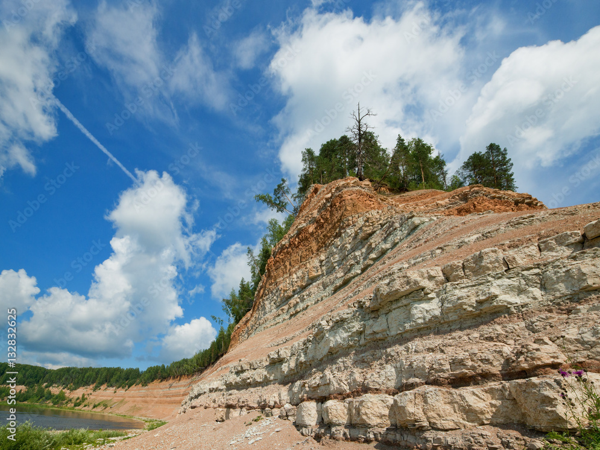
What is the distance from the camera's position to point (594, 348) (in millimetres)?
4804

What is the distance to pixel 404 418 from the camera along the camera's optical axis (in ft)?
20.2

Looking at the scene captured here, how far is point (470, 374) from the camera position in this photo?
230 inches

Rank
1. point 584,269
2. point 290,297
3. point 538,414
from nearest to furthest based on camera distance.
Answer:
point 538,414, point 584,269, point 290,297

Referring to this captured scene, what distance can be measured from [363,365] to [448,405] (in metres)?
2.96

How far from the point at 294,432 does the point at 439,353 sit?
17.1ft

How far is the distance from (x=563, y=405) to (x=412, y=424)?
268 centimetres

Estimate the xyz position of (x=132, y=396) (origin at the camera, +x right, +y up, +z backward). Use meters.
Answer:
(-44.89, -45.97, -78.91)

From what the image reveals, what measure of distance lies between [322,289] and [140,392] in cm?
8263

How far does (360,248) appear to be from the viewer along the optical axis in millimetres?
19393

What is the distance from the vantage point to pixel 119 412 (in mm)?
73349

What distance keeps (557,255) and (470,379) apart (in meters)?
3.40

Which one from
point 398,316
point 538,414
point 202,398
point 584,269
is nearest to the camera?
point 538,414

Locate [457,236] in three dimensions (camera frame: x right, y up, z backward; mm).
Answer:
(6488, -459, -12137)

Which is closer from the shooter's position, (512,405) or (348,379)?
(512,405)

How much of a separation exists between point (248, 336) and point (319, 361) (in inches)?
727

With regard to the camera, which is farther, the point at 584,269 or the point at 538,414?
the point at 584,269

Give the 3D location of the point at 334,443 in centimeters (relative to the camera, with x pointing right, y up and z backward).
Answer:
(89, -554, -747)

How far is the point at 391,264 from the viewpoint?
46.7 feet

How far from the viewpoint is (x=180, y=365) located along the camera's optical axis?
74920 millimetres

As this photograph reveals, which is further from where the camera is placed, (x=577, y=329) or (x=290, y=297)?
(x=290, y=297)

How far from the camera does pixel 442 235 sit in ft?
44.3

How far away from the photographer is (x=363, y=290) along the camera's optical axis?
42.9ft
